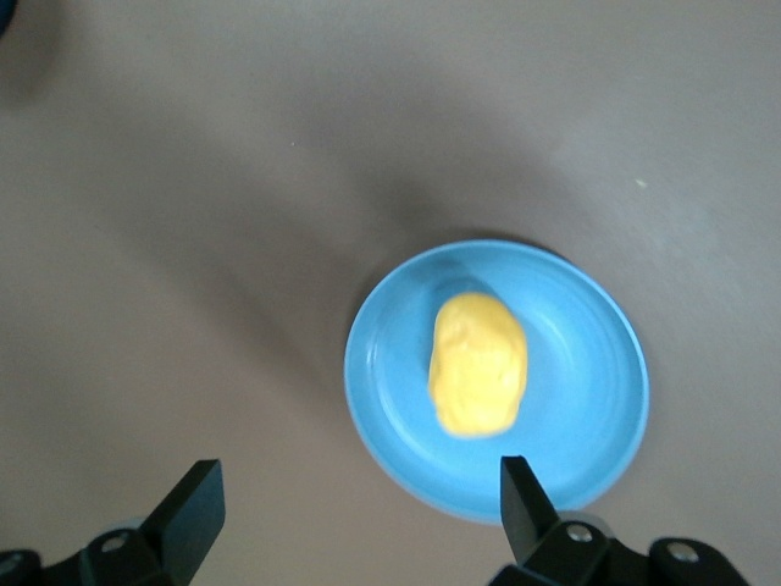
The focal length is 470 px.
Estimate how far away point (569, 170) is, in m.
0.28
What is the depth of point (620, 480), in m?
0.31
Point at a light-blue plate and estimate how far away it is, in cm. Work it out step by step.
Pixel: (579, 427)
Edge pixels: (349, 404), (643, 353)
Span in the image = √((643 - 349)² + (404 - 353)²) = 298 px
Real span ≈ 19.4 cm
Distance = focal length × real span / span in the image = 470 × 19.4 / 298 = 30.6 cm
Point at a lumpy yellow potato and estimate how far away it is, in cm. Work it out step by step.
Pixel: (478, 369)
Edge pixels: (477, 293), (477, 436)
Span in the image = 436 - 293 = 143 px
Real span ≈ 8.6 cm
Distance = focal length × real span / span in the image = 470 × 8.6 / 143 = 28.3 cm
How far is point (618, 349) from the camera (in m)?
0.28
